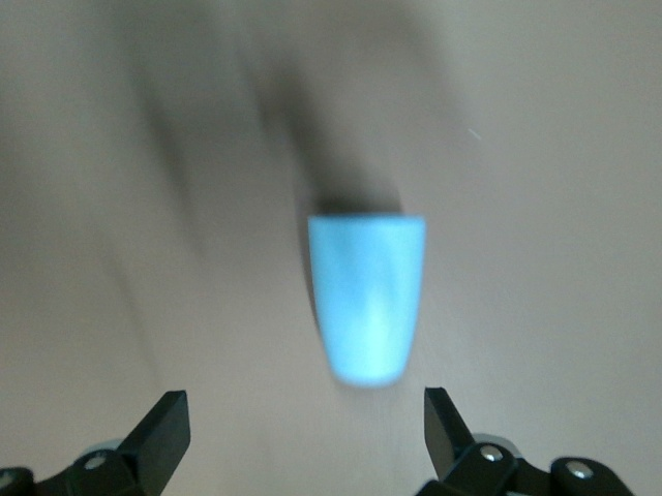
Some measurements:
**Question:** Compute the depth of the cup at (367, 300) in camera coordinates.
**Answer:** 27.3 centimetres

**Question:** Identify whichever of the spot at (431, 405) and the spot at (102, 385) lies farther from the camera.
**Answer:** the spot at (102, 385)

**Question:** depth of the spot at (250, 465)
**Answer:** 31.7 centimetres

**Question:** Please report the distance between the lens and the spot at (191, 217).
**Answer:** 30.0 centimetres

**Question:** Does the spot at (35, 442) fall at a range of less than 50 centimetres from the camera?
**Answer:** yes

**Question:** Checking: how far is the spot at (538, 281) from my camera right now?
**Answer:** 30.2 centimetres

